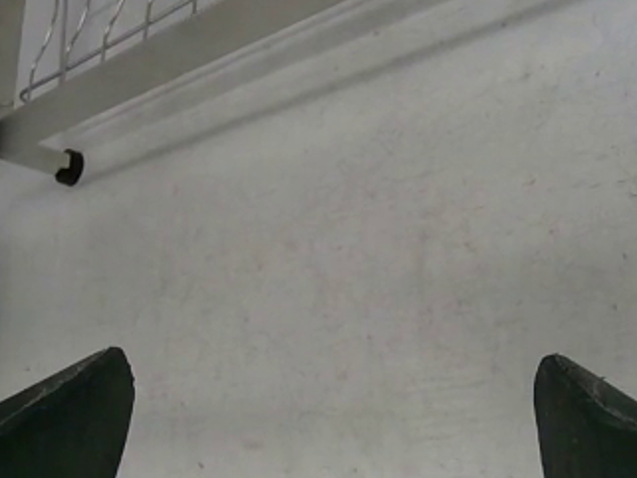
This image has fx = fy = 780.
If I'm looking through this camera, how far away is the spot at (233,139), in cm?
Somewhere near 40.9 centimeters.
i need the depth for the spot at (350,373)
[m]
Its depth is about 0.321 meters.
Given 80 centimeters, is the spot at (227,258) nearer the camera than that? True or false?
true
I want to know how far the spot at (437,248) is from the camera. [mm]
Its depth is about 305 millimeters.
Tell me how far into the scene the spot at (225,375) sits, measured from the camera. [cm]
It's 37.5 centimeters away.
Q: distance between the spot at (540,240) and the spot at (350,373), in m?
Roughly 0.098 meters in a straight line.
